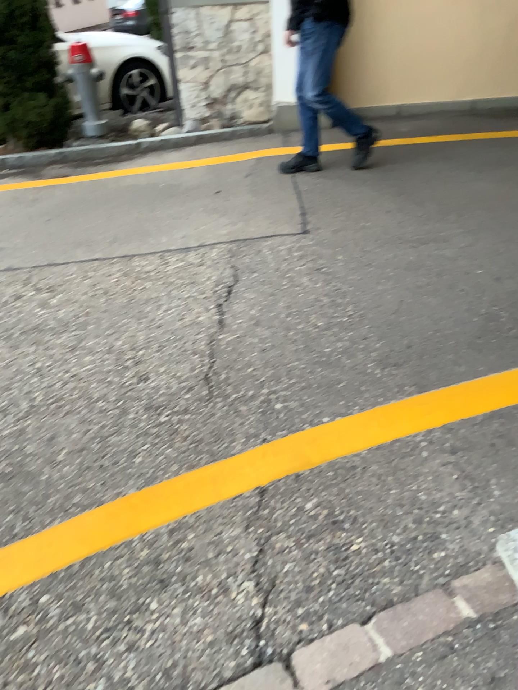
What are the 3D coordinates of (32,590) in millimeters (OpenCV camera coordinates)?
(-571, 641, 1445)

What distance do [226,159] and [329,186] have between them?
3.88ft

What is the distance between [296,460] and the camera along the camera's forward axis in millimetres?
1747

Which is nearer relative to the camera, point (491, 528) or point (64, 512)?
point (491, 528)

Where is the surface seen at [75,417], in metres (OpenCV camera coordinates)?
(-0.65, 0.29, 2.05)

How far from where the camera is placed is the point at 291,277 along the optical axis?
2.71 meters

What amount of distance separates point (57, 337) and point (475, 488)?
1.82 meters

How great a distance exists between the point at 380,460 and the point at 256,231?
1.84 meters

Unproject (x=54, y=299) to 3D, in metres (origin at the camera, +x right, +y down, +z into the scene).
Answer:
(-1.02, -0.19, 2.84)

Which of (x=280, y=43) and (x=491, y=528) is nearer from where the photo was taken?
(x=491, y=528)

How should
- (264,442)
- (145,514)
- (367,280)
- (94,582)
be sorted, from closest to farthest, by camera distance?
(94,582), (145,514), (264,442), (367,280)

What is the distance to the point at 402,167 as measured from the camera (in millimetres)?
3967

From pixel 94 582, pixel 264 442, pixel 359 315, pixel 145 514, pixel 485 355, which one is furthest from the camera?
pixel 359 315

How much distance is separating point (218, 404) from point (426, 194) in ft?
7.20

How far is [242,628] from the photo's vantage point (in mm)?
1331

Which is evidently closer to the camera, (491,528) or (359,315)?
(491,528)

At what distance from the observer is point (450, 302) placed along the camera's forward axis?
241 cm

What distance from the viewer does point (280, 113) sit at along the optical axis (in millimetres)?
4891

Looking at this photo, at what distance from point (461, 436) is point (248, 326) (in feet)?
3.26

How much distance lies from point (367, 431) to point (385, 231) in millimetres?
1558

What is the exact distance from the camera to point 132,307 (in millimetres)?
2664

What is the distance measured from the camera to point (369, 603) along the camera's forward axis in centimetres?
134

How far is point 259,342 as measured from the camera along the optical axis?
90.4 inches
